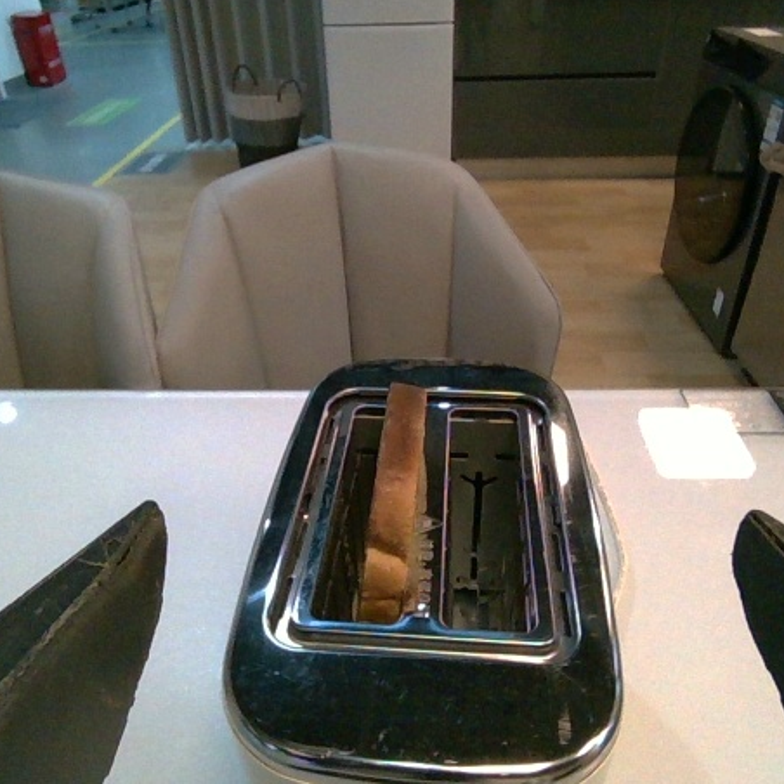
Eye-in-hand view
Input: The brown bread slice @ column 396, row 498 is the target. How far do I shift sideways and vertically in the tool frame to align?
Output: 0.7 cm to the left, then 12.0 cm down.
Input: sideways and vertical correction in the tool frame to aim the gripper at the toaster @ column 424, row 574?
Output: 0.5 cm to the right, then 15.0 cm down.
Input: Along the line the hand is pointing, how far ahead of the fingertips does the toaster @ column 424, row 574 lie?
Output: 13.5 cm.
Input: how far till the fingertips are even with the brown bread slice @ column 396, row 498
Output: 14.9 cm.
